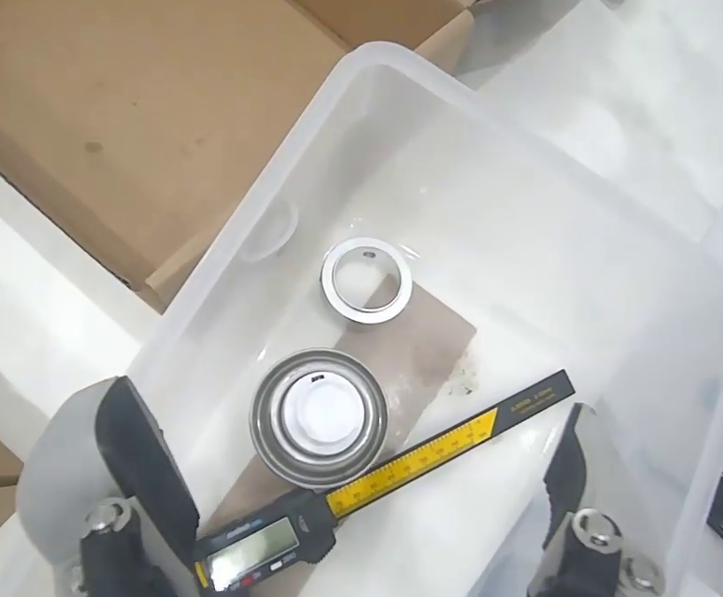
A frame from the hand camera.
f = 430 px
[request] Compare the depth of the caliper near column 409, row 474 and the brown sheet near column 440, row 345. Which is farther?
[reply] The brown sheet
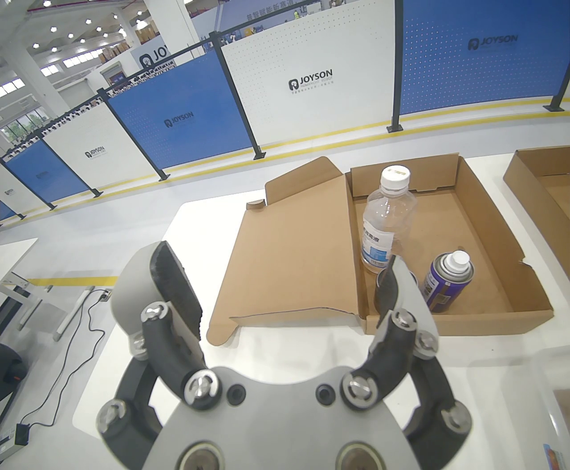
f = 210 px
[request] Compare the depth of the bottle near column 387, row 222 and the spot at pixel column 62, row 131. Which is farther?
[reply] The spot at pixel column 62, row 131
